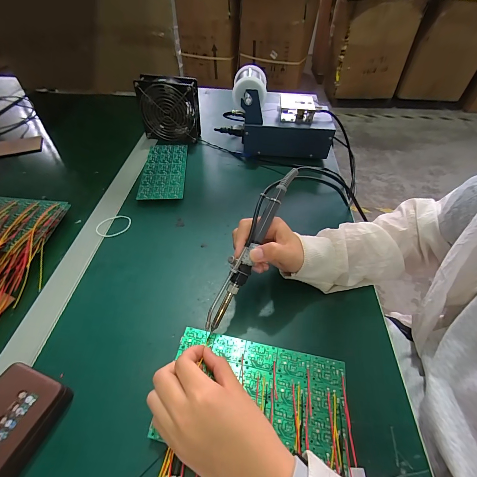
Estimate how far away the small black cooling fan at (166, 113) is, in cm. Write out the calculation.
Edges: (166, 76), (166, 142)
Physical span ≈ 14.1 cm
Span in pixels = 142 - 76 = 66 px
Focal length ≈ 260 px
Distance = focal length × physical span / span in pixels = 260 × 14.1 / 66 = 55.5 cm
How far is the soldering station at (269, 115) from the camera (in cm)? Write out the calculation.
Edges: (243, 128), (335, 128)
Physical span ≈ 18.9 cm
Span in pixels = 335 - 243 = 92 px
Distance = focal length × physical span / span in pixels = 260 × 18.9 / 92 = 53.4 cm
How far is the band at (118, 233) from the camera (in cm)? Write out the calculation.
Edges: (95, 232), (131, 220)
Physical span ≈ 6.1 cm
Span in pixels = √((131 - 95)² + (232 - 220)²) = 38 px
Distance = focal length × physical span / span in pixels = 260 × 6.1 / 38 = 41.7 cm
